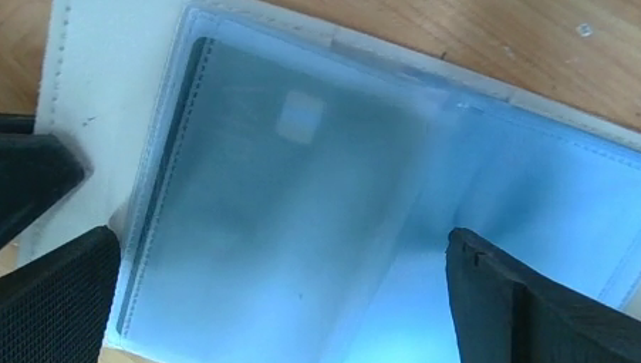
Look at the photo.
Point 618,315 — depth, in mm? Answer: about 94mm
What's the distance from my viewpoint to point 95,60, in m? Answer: about 0.132m
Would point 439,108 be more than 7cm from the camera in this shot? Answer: yes
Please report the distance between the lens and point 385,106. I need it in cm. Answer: about 13.5cm
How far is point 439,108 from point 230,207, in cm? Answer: about 5.3cm
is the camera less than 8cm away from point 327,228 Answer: no
